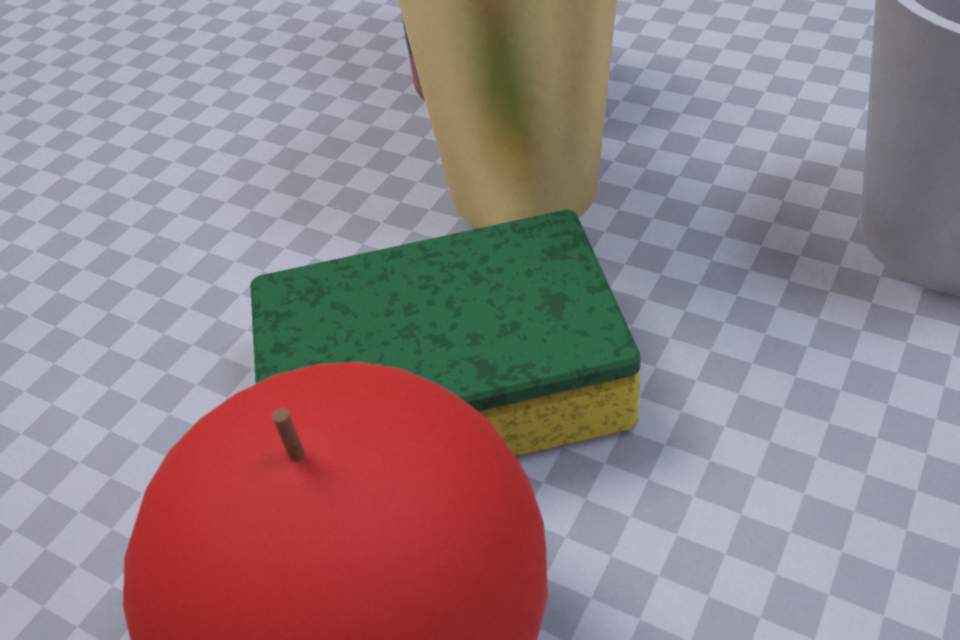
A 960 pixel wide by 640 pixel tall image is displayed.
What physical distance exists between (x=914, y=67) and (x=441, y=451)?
0.14 meters

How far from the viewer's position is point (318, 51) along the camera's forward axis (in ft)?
1.19

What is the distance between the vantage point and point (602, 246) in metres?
0.27

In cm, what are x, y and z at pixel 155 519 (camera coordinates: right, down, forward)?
(-5.1, 3.1, 14.5)

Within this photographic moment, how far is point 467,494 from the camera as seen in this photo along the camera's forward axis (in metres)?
0.14

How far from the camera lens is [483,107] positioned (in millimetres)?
239

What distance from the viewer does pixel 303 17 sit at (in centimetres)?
38.2

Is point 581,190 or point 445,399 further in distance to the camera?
point 581,190

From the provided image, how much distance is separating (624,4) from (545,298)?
0.19 metres

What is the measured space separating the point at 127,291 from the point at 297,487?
161 mm

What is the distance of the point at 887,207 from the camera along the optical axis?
0.24m

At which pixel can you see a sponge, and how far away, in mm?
(469,326), 214 mm

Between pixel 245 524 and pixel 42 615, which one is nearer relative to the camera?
pixel 245 524

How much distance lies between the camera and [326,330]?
21.8 cm

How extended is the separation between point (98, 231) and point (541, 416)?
169 mm

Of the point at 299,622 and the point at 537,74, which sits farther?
the point at 537,74

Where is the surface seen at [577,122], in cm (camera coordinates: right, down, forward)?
(2.6, -5.3, 24.8)

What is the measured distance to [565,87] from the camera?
23.6cm
